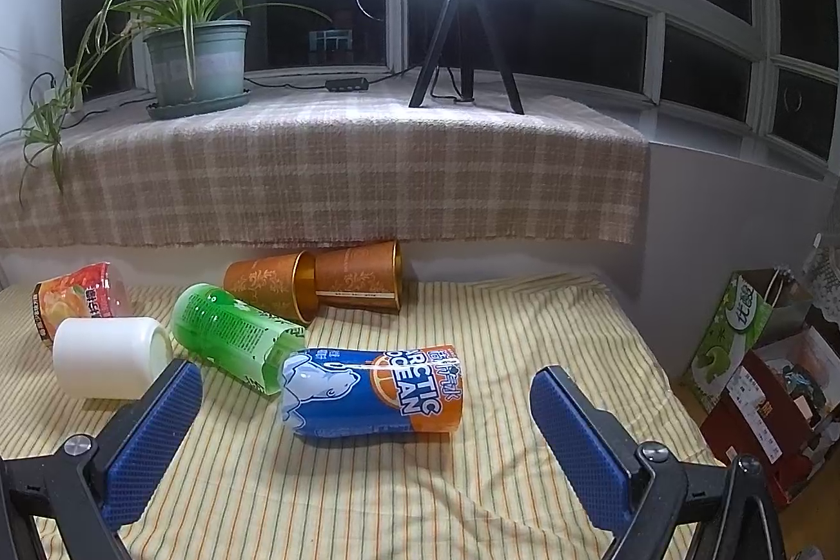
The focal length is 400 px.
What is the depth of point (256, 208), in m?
0.41
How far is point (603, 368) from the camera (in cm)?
31.6
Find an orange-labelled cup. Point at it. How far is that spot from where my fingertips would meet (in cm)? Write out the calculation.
Where the fingertips would meet: pixel (366, 356), depth ≈ 12.9 cm
Orange-labelled cup: pixel (354, 277), depth ≈ 39.3 cm
Ahead = object depth − fingertip depth = 39.3 − 12.9 = 26.4 cm
Right of the fingertips ≈ -0.9 cm
Down from the fingertips ≈ -0.6 cm
Distance = √(ahead² + right² + down²) = √(26.4² + (-0.9)² + (-0.6)²) = 26.4 cm
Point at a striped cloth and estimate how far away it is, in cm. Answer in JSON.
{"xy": [264, 531], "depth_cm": 20.4}
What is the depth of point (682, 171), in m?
0.38
